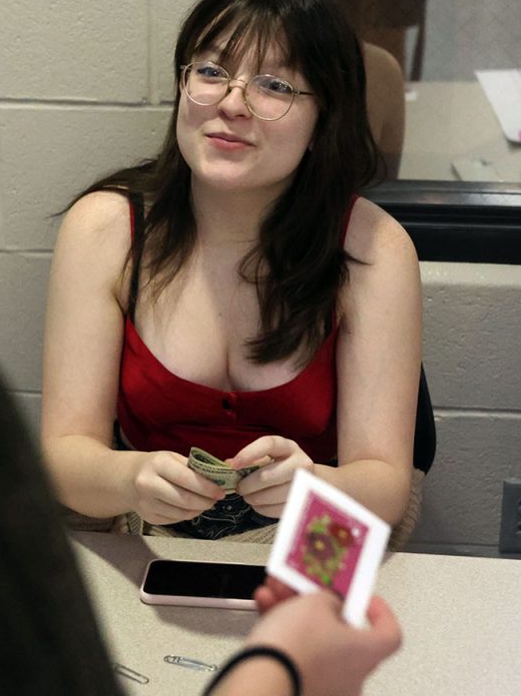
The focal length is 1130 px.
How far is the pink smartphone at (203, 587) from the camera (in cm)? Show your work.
Edge pixels: (142, 579), (262, 585)
Real size across the view ≈ 14.7 cm
Apparent size = sqrt((262 - 142)^2 + (585 - 579)^2) = 120 px
Depth = focal length * real size / apparent size = 1130 * 14.7 / 120 = 138.4 cm
